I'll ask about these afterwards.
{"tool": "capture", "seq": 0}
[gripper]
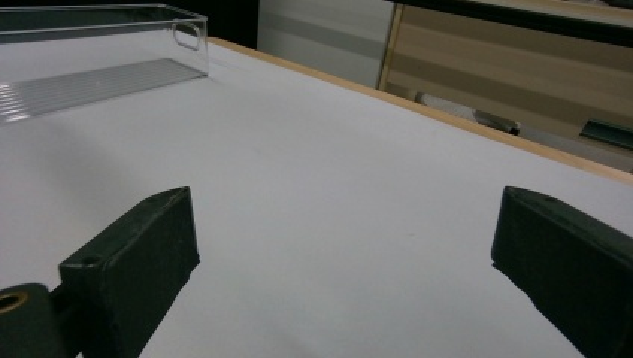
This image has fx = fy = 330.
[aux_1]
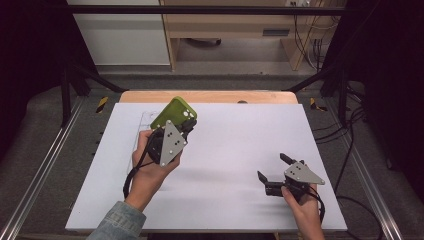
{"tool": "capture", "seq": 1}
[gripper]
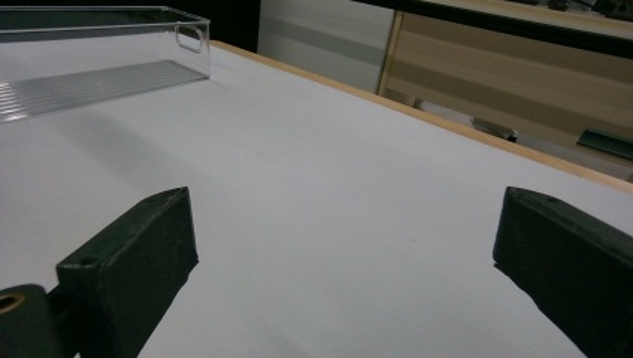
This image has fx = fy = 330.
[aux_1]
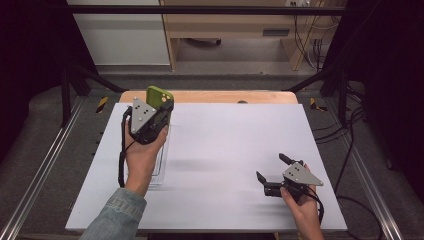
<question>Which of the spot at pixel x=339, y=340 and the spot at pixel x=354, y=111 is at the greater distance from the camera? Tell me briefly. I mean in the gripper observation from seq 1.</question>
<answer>Looks like the spot at pixel x=354, y=111.</answer>
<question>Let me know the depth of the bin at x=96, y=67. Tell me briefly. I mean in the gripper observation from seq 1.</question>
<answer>About 13.0 in from the camera.</answer>
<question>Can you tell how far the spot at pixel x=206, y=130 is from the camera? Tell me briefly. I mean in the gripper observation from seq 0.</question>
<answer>Around 12.7 in.</answer>
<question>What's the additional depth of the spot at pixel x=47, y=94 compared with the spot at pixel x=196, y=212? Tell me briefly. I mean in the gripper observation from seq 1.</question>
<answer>by 3.5 in</answer>
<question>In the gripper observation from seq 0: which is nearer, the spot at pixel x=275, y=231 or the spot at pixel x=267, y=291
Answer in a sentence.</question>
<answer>The spot at pixel x=267, y=291 sits closer.</answer>
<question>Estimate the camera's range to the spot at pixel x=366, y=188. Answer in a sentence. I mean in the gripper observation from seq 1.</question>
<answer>I'd say 10.8 in.</answer>
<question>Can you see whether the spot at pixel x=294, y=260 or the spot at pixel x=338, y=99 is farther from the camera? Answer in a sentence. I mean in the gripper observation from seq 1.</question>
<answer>The spot at pixel x=338, y=99 lies farther out.</answer>
